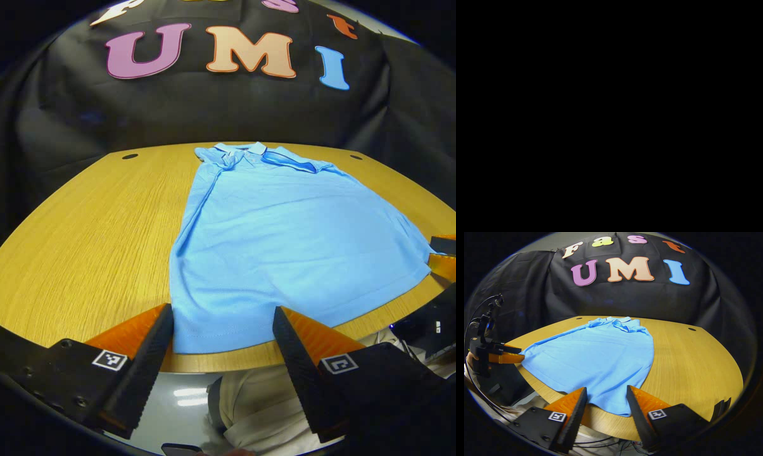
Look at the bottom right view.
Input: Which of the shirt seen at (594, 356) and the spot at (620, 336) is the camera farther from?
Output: the spot at (620, 336)
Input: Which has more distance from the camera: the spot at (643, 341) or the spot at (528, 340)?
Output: the spot at (528, 340)
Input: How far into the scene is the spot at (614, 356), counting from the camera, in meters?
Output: 0.258 m
